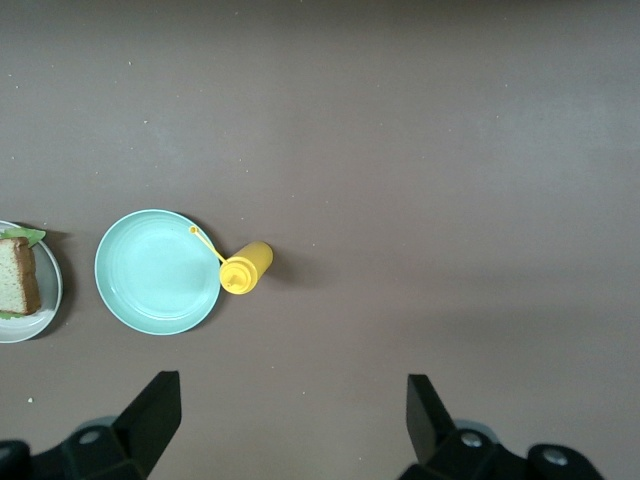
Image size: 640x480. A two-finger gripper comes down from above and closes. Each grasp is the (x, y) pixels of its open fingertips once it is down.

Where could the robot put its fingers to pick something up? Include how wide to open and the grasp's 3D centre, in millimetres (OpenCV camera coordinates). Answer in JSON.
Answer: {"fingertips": [[224, 251], [261, 290]], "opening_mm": 67, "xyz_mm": [-100, 37, 487]}

